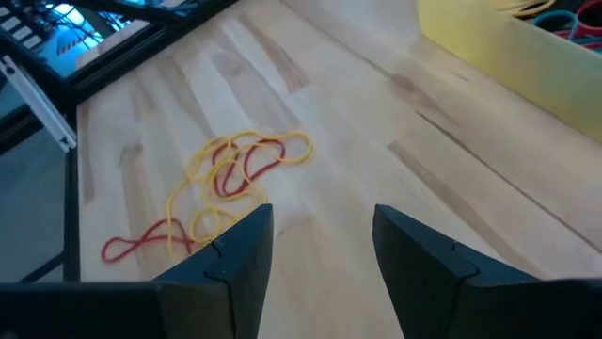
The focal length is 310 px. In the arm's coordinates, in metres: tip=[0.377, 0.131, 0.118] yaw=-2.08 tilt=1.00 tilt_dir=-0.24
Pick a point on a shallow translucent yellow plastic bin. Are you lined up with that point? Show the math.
Shallow translucent yellow plastic bin: at (546, 69)
Going straight down, the gripper lands at: (388, 293)
Error right in the picture ≈ 0.138 m
Error up in the picture ≈ 0.133 m
Picture right, in the arm's axes = (cos(yaw), sin(yaw)) = (cos(-2.08), sin(-2.08)) = (-0.487, -0.873)
Picture up, in the arm's axes = (-sin(yaw), cos(yaw)) = (0.873, -0.487)
Move = error right × picture right + error up × picture up = 0.138 × (-0.487, -0.873) + 0.133 × (0.873, -0.487) = (0.049, -0.185) m
Target = tip + move = (0.377, 0.131) + (0.049, -0.185) = (0.426, -0.054) m
Length of the move = √(0.049² + (-0.185)²) = 0.191 m
Lined up (within 0.02 m)? 0.191 ≥ 0.02, so no
